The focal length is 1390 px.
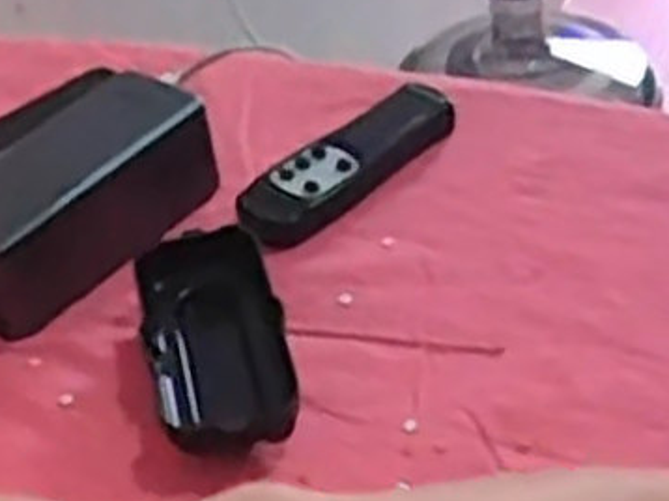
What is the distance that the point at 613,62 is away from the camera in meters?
1.58

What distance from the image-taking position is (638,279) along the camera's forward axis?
57.3 cm

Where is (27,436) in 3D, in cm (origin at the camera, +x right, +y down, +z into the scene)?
(-11.9, 7.2, 52.8)

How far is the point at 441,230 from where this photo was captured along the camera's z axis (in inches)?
23.90

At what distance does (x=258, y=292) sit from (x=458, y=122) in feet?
0.55

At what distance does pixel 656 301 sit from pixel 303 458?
0.16 m

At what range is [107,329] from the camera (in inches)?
22.37

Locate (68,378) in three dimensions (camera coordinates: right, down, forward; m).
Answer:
(-0.106, 0.051, 0.548)

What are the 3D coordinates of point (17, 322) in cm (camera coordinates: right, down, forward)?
(-13.3, 3.0, 57.7)

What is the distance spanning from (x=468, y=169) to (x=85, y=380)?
0.675 feet

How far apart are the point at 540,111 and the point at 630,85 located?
3.149 feet

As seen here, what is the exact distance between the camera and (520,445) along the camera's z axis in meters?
0.50

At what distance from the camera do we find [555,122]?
66.4 cm

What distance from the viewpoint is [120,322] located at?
57.2cm

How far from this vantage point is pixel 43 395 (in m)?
0.54

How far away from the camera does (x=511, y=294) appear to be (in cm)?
57.0

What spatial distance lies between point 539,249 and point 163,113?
6.85 inches

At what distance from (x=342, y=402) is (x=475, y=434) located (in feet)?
0.18

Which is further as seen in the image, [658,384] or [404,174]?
[404,174]

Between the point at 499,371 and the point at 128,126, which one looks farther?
the point at 128,126
